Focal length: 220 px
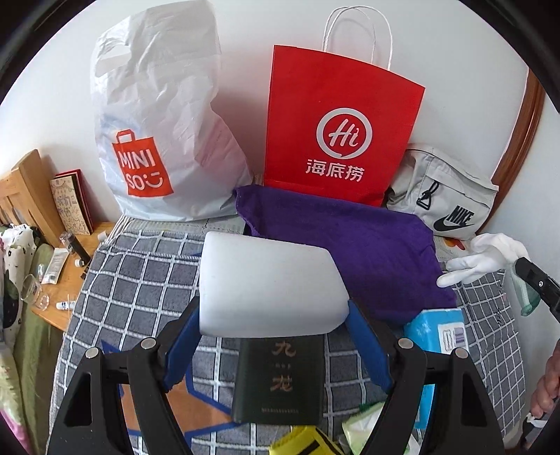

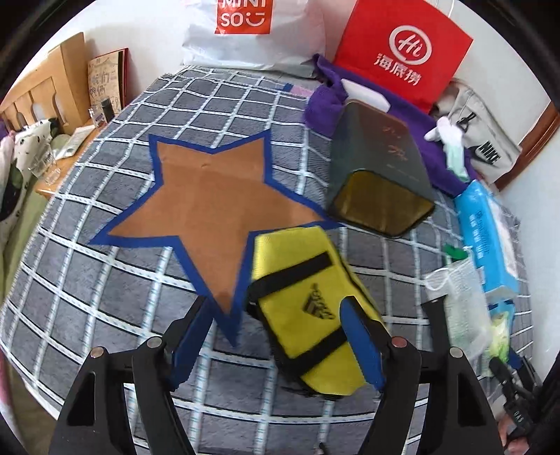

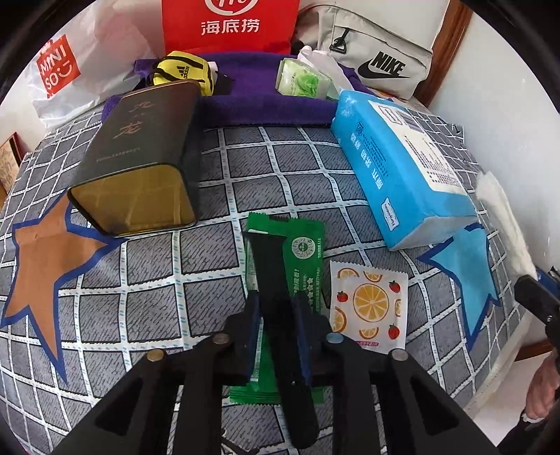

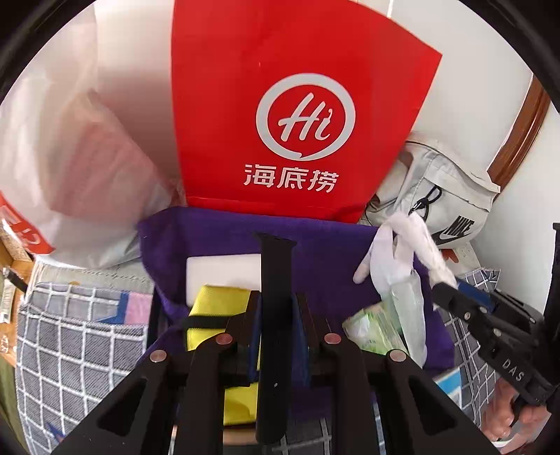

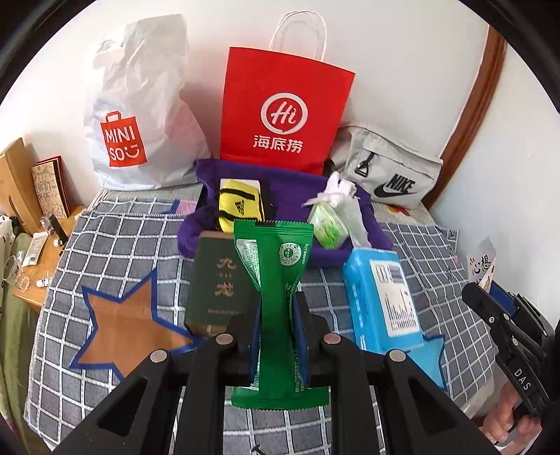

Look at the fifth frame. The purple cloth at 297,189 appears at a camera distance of 44.3 cm.
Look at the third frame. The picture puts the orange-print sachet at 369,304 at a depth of 12.7 cm.
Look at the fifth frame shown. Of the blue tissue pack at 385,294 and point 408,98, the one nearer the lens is the blue tissue pack at 385,294.
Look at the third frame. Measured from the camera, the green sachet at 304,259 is 13.8 cm away.
